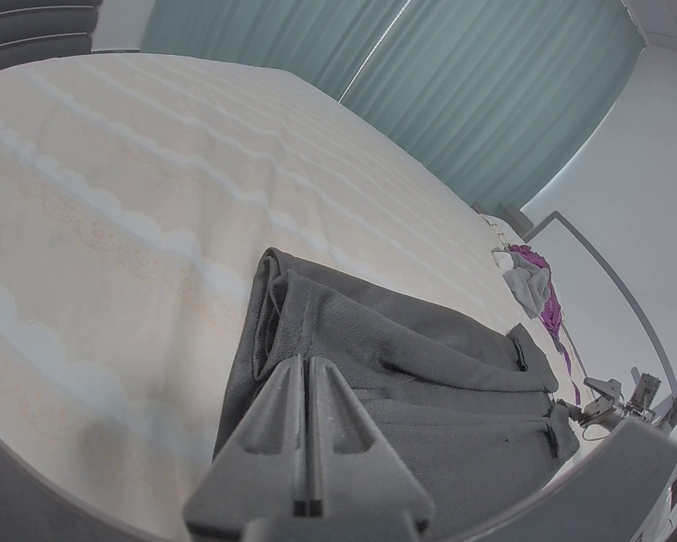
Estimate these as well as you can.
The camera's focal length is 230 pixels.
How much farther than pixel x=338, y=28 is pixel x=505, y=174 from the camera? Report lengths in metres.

About 0.563m.

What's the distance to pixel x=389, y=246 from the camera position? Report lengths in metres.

0.273m, roughly.

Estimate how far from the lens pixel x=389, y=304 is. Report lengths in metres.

Looks like 0.180m.

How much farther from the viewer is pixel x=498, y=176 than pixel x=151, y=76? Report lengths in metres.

That's about 1.368m.

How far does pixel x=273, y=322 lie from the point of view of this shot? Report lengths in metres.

0.112m from the camera.

